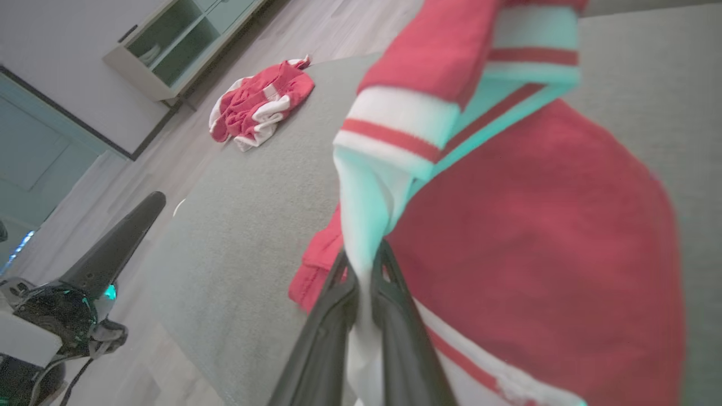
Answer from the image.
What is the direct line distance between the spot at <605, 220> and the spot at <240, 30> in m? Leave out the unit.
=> 2.77
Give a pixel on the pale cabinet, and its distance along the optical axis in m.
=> <180, 39>, 1.77 m
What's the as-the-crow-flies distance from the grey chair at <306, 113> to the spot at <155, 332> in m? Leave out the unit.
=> not found
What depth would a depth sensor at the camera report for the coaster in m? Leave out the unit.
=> no coaster in view
